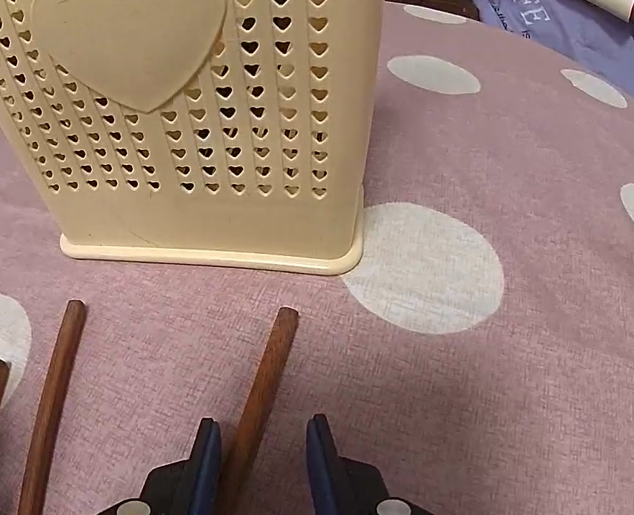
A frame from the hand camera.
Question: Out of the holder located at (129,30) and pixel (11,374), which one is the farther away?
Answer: pixel (11,374)

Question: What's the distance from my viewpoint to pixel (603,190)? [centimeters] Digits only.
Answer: 21.9

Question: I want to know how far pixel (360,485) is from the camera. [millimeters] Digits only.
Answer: 84

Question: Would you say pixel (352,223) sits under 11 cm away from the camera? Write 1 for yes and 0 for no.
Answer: 0

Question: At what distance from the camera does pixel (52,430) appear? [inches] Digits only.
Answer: 4.7

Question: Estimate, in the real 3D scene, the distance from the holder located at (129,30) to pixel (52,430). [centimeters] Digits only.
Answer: 12.6

